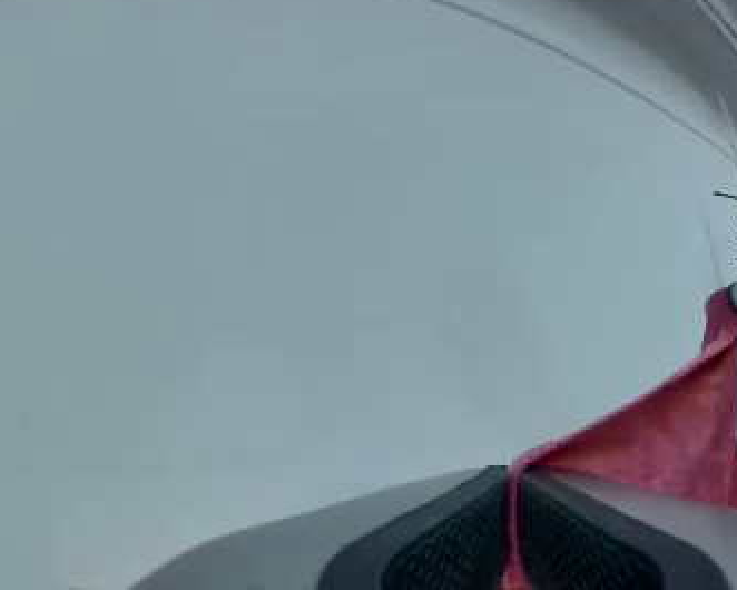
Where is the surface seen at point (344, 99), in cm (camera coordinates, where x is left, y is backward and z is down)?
(7.6, -71.4, -42.4)

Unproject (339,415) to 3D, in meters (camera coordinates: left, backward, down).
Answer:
(0.058, -0.601, 0.210)

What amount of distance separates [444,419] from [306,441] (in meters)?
0.258

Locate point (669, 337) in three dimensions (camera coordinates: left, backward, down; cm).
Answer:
(-93.8, -77.6, 13.9)

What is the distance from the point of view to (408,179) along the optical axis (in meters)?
0.708

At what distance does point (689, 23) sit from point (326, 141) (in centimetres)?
249.1

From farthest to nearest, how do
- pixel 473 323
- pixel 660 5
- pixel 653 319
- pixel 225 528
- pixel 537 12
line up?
pixel 660 5, pixel 537 12, pixel 653 319, pixel 473 323, pixel 225 528

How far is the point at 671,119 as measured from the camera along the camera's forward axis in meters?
1.015

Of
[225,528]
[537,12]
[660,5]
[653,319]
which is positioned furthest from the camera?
[660,5]

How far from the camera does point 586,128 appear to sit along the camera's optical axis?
86.0 centimetres

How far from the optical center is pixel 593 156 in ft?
2.761

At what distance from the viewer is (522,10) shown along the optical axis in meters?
0.911

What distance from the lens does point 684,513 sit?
4.6 centimetres

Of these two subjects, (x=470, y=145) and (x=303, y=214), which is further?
(x=470, y=145)

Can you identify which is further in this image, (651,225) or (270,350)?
(651,225)

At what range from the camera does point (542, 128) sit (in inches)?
32.15

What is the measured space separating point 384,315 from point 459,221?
266 millimetres

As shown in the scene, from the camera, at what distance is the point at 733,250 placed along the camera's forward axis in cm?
95.6

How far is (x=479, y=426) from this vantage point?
633 millimetres

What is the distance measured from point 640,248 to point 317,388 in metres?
1.002

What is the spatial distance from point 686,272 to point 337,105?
1261mm

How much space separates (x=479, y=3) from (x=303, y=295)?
1063 millimetres

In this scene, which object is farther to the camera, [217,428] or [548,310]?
[548,310]
